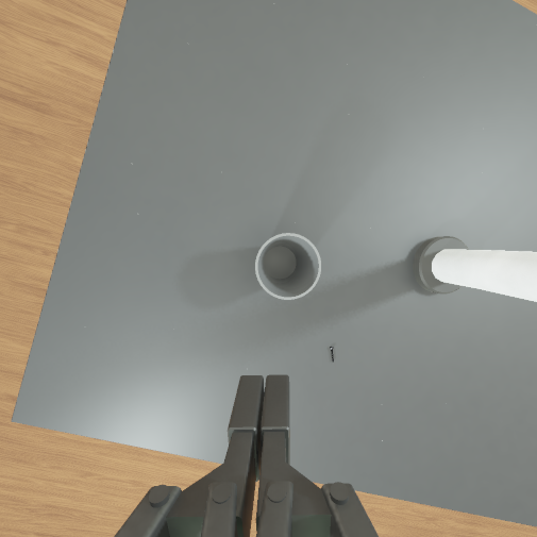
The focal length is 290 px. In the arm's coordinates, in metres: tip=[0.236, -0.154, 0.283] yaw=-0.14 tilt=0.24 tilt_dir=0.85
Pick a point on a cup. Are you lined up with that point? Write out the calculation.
Cup: pixel (288, 266)
Where the gripper would land: (253, 289)
Error right in the image ≈ 0.054 m
Error up in the image ≈ 0.034 m
Image right, in the arm's axes = (cos(yaw), sin(yaw)) = (cos(-0.14), sin(-0.14)) = (0.990, -0.140)
Image up, in the arm's axes = (-sin(yaw), cos(yaw)) = (0.140, 0.990)
Move = error right × image right + error up × image up = 0.054 × (0.990, -0.140) + 0.034 × (0.140, 0.990) = (0.058, 0.026) m
Goal = tip + move = (0.236, -0.154) + (0.058, 0.026) = (0.294, -0.128) m
Length of the move = √(0.058² + 0.026²) = 0.064 m
Lined up (within 0.02 m)? 0.064 ≥ 0.02, so no
